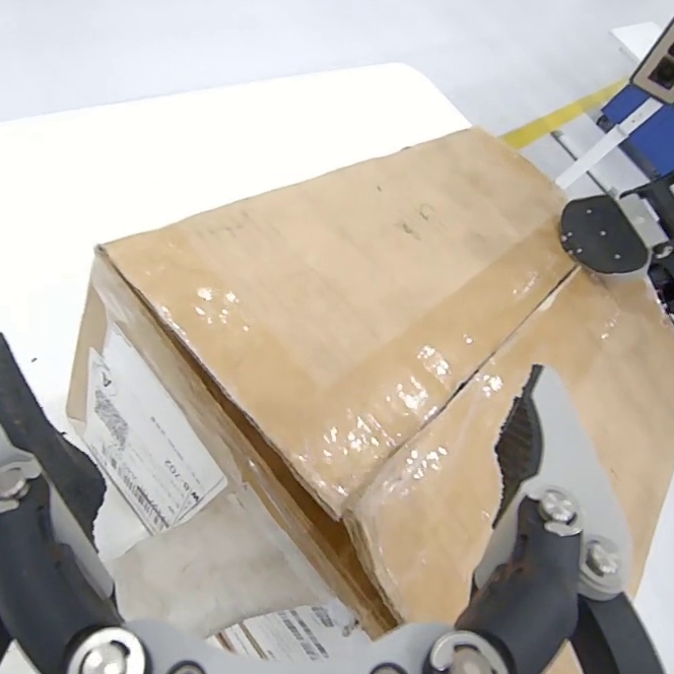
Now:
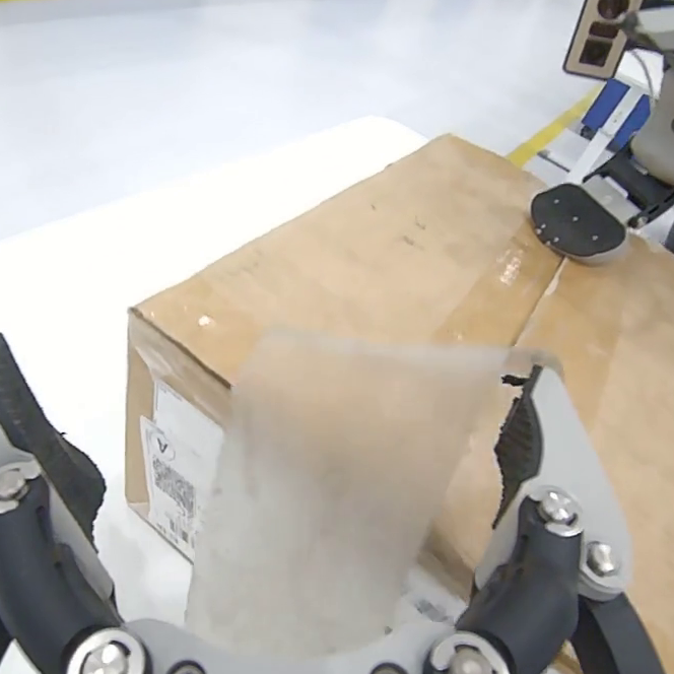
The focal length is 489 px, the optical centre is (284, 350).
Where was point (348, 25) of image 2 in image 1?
out of view
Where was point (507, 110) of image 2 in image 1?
[533, 78]
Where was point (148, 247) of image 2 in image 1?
[146, 163]
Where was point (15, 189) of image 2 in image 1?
[3, 44]
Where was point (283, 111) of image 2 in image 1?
[308, 22]
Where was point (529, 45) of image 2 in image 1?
[573, 13]
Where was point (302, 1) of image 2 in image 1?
out of view
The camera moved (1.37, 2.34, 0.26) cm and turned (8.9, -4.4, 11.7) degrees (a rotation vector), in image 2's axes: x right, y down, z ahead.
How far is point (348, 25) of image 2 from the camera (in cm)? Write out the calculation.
Same point in image 1: out of view, so can't triangulate
Depth ≈ 327.9 cm
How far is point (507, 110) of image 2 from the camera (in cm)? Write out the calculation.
Same point in image 1: (533, 78)
Lens distortion: too large to triangulate
Depth ≈ 295.7 cm
